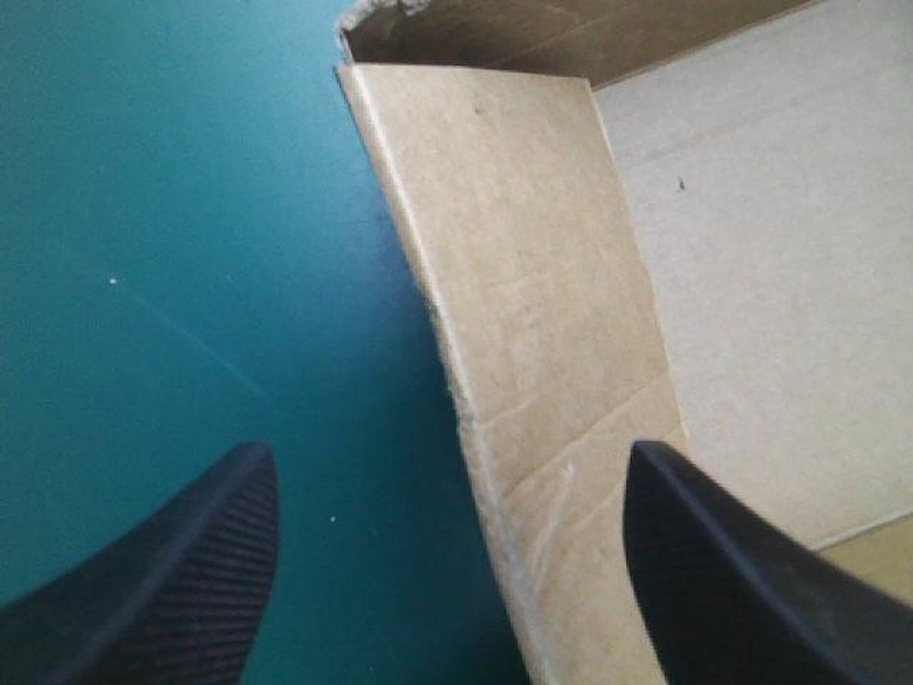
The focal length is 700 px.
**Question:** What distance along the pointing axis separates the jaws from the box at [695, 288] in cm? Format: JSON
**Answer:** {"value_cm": 13.1}

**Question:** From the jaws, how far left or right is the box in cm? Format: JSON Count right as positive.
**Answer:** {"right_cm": 8.5}

